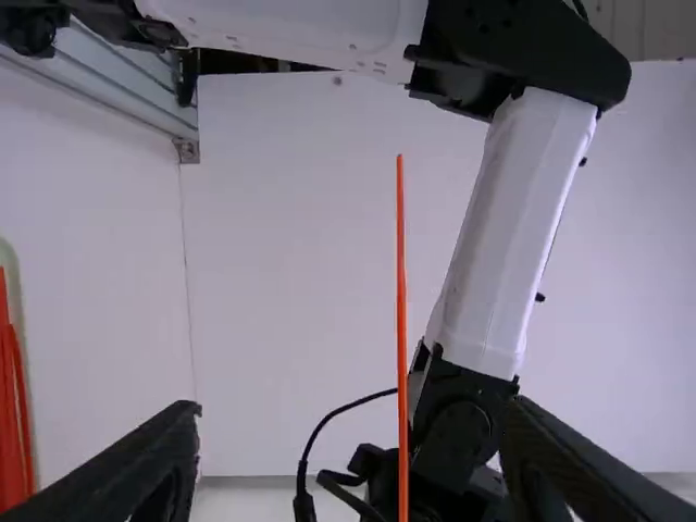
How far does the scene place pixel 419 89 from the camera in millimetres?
303

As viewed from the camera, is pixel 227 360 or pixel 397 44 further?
pixel 227 360

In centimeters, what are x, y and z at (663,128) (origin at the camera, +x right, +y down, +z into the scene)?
(56.7, -24.8, 76.2)

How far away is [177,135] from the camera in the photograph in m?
0.710

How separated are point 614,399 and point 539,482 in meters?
0.899

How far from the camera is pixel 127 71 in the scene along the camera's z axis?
0.539 m

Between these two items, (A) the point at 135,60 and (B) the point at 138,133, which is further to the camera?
(B) the point at 138,133

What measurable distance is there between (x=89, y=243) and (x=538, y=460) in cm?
56.3

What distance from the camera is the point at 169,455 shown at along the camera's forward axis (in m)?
0.080

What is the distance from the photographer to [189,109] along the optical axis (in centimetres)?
73.4

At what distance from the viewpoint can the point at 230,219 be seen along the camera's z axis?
0.785m

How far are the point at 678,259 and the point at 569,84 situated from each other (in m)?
0.727

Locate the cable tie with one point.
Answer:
(400, 325)

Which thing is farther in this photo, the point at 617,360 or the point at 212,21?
the point at 617,360

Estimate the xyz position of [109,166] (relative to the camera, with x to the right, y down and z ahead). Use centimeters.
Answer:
(-31.5, -13.0, 55.5)

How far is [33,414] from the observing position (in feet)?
1.369

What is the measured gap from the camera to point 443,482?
0.847 feet

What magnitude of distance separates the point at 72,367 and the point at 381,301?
1.618 ft
